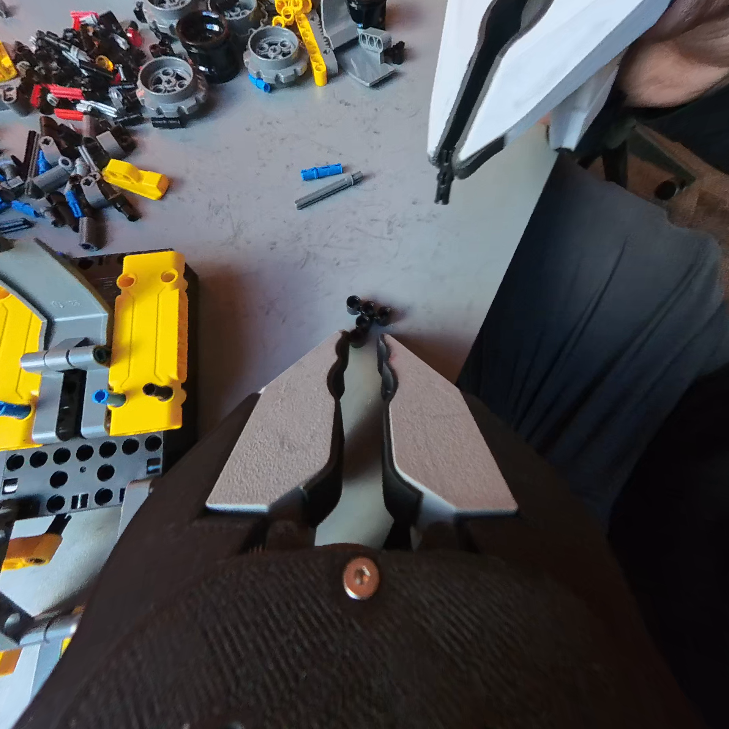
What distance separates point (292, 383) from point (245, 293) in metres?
0.084

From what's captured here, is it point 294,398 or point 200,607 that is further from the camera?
point 294,398

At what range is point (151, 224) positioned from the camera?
0.551ft

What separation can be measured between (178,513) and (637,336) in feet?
0.938

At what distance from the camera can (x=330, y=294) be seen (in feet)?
0.529

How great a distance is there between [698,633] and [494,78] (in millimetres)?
227

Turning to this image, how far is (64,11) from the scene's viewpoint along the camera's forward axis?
0.681 ft

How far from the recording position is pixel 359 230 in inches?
6.79

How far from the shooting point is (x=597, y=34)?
0.079 m

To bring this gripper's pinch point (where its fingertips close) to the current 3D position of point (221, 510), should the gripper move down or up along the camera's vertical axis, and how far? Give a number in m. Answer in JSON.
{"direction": "down", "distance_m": 0.045}

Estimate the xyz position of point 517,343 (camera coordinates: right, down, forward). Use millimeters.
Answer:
(123, -17, 247)

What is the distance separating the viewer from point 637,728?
0.120ft

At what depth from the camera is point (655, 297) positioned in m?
0.222

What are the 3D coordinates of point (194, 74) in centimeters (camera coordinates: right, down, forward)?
(-9.9, -17.0, 17.9)

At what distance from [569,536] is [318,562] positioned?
0.157 feet

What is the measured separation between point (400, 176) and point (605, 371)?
0.197 m

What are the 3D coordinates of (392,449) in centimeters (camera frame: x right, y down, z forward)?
(0.7, 2.1, 7.7)

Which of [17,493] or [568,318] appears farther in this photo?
[568,318]

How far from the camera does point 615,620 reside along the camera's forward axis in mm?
49

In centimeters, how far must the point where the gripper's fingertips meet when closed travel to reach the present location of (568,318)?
17.4

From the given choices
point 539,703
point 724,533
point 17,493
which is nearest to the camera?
point 539,703

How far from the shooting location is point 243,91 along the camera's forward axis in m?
0.195

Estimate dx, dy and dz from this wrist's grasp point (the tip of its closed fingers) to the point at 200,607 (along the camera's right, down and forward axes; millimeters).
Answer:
(-25, 52, -106)

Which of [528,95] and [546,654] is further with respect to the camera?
[528,95]

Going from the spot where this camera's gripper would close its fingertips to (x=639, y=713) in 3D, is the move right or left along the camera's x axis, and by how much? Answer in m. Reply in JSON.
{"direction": "right", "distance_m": 0.034}

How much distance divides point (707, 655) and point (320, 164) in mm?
299

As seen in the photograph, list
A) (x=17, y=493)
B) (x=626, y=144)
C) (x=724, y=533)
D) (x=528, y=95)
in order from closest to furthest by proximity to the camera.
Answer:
1. (x=528, y=95)
2. (x=17, y=493)
3. (x=724, y=533)
4. (x=626, y=144)
